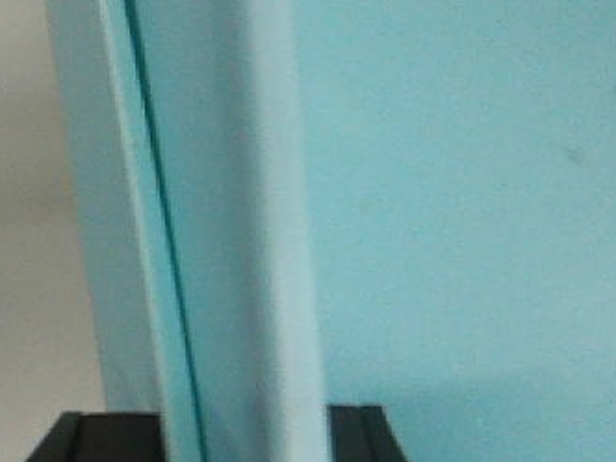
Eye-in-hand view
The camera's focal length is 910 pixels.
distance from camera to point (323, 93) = 159mm
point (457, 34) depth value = 166mm
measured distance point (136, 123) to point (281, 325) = 37mm
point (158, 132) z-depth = 97mm
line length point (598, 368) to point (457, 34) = 68mm
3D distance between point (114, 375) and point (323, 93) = 63mm
